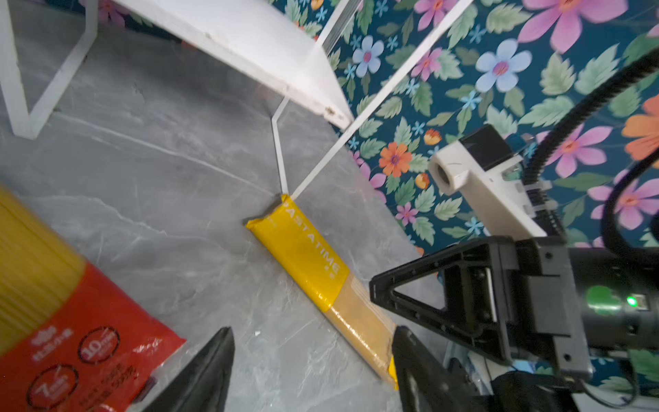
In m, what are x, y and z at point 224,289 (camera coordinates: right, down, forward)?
(-0.100, 0.082, 0.251)

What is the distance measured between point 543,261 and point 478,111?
1.667 feet

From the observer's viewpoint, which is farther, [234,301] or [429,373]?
[234,301]

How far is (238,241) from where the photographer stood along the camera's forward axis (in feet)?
0.95

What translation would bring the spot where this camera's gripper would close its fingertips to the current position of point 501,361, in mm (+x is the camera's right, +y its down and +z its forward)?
(99, 24, 26)

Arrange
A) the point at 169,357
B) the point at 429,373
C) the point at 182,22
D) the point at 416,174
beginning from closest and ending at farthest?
the point at 429,373, the point at 182,22, the point at 169,357, the point at 416,174

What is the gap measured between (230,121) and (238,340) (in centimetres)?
32.4

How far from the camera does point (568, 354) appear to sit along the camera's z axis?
0.11 m

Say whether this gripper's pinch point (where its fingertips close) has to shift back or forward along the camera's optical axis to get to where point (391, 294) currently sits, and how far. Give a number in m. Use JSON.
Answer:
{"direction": "forward", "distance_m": 0.059}

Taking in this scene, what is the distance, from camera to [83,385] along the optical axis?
0.14m

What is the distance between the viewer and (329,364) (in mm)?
278

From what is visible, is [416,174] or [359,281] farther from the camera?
[416,174]

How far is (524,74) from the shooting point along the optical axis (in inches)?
17.64

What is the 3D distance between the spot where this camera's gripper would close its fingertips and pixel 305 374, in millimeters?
202

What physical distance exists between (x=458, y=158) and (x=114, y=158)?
33.7 cm

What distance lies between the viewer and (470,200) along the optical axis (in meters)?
0.18

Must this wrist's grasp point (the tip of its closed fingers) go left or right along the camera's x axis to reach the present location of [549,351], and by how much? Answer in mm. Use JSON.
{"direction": "right", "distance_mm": 116}

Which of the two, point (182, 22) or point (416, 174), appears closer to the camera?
point (182, 22)

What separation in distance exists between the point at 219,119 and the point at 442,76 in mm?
499

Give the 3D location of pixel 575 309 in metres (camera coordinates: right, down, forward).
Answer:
(0.125, 0.046, 0.111)

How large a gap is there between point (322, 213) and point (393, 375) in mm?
248

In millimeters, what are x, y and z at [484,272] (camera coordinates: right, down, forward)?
(99, 35, 134)

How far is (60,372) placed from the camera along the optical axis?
14.1cm

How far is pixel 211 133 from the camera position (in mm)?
361

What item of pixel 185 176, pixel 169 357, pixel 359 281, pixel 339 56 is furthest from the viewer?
pixel 339 56

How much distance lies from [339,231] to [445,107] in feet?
1.28

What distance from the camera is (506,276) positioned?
0.13 meters
